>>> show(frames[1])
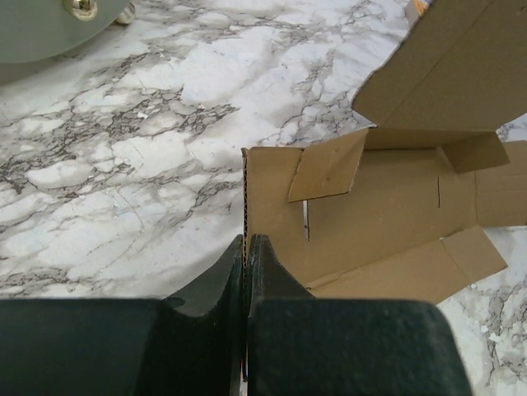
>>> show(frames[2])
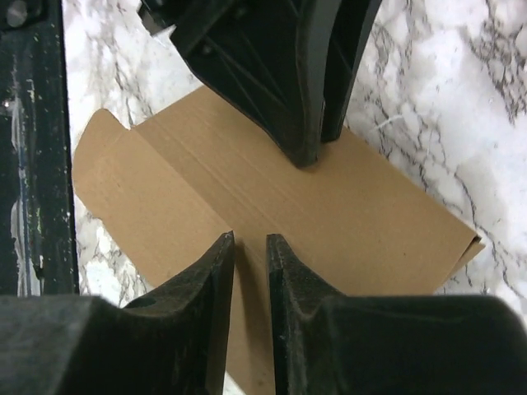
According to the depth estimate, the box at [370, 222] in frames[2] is one hundred sixty-one millimetres from the camera.
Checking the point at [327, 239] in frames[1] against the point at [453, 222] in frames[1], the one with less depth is the point at [327, 239] in frames[1].
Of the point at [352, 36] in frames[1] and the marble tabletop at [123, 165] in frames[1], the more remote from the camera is the point at [352, 36] in frames[1].
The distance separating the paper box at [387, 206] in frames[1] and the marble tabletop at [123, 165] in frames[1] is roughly two hundred ten millimetres.
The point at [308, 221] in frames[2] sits one hundred sixty millimetres from the camera.
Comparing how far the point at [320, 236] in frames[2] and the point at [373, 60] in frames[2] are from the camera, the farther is the point at [373, 60] in frames[2].
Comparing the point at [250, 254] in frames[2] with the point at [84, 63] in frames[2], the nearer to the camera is the point at [250, 254] in frames[2].
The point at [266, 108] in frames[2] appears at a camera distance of one hundred fifty millimetres.
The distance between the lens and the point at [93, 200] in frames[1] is two hundred twenty-seven millimetres.
